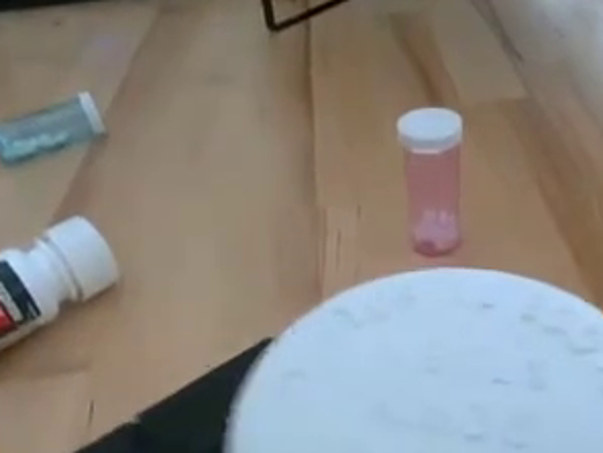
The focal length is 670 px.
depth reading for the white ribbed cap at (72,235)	27.5 centimetres.
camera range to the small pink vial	26.3 centimetres.
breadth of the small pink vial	2.2 centimetres.
